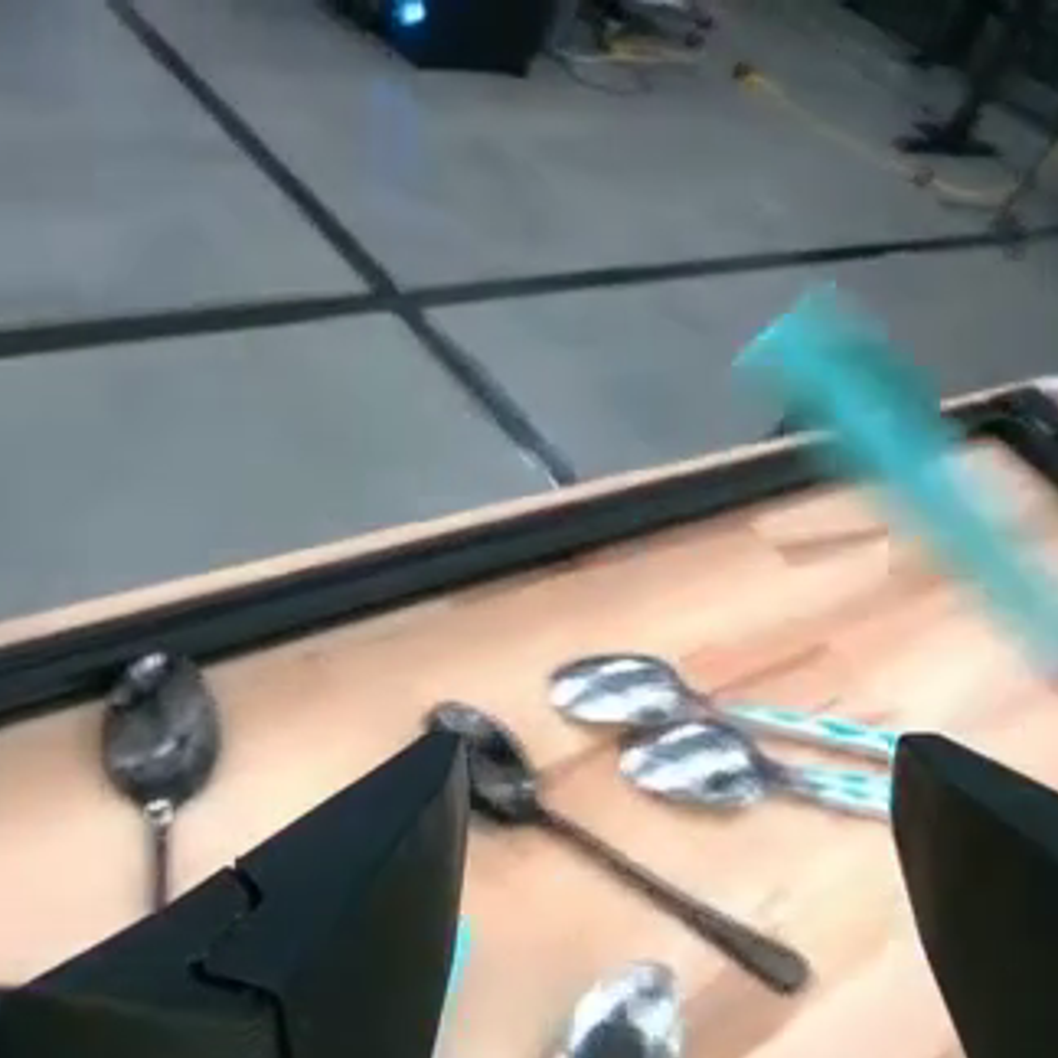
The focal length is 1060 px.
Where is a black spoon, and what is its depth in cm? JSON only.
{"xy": [504, 782], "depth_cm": 39.5}
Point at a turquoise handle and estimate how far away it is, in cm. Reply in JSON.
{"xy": [811, 729], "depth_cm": 48.5}
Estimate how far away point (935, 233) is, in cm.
367.0
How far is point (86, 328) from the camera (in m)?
1.799
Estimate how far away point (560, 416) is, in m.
2.104
